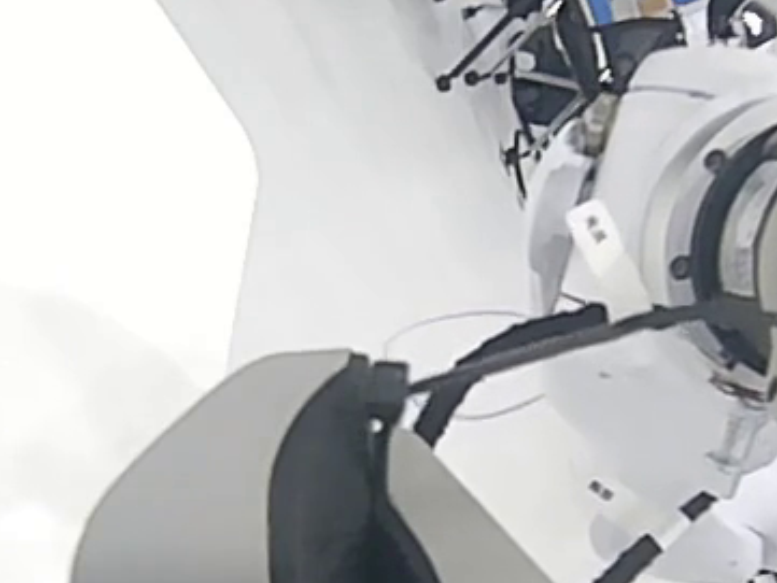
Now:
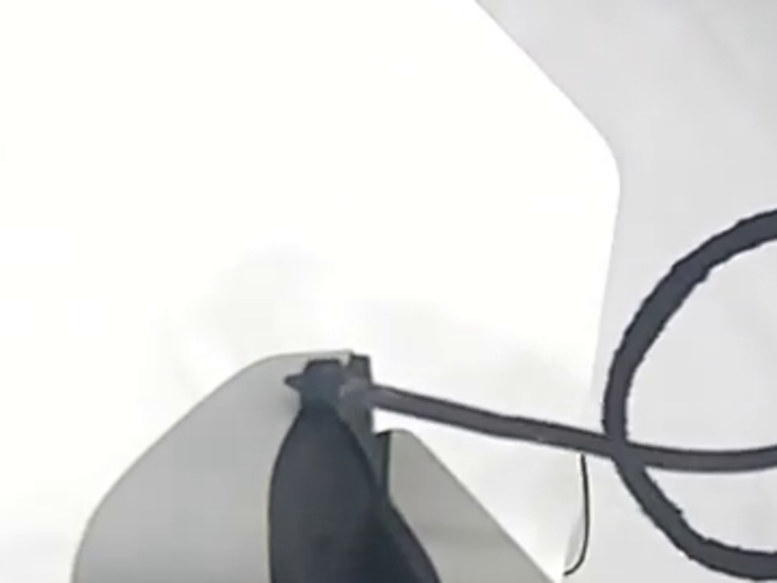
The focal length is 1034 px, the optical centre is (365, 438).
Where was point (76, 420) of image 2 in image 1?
out of view
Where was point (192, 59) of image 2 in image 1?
out of view
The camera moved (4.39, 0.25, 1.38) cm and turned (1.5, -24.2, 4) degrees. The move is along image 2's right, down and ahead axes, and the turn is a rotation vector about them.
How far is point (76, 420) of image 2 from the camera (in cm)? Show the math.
In image 1: out of view, so can't triangulate
Depth by eye: about 34.5 cm
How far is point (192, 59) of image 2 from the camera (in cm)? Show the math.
In image 1: out of view, so can't triangulate
Depth by eye: about 43.2 cm
